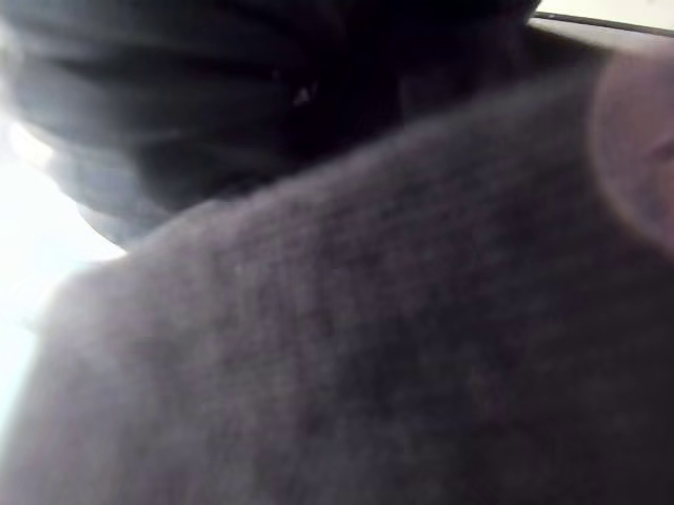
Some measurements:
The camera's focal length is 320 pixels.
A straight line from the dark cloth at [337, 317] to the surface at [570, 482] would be 5 cm long.
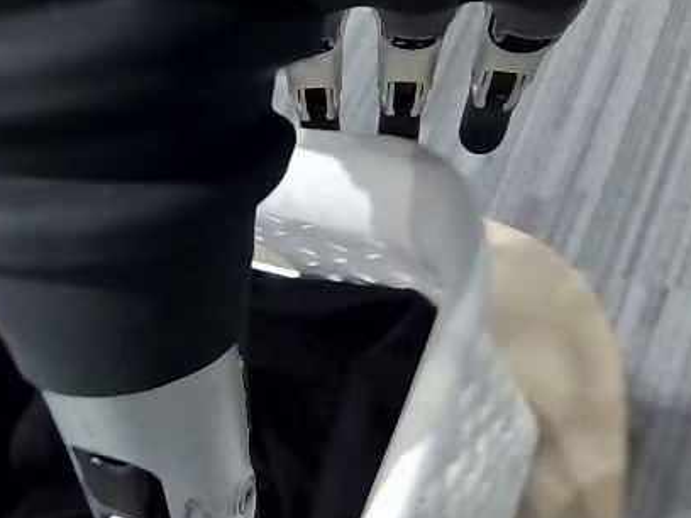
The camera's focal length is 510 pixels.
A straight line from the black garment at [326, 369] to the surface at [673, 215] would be 53 cm long.
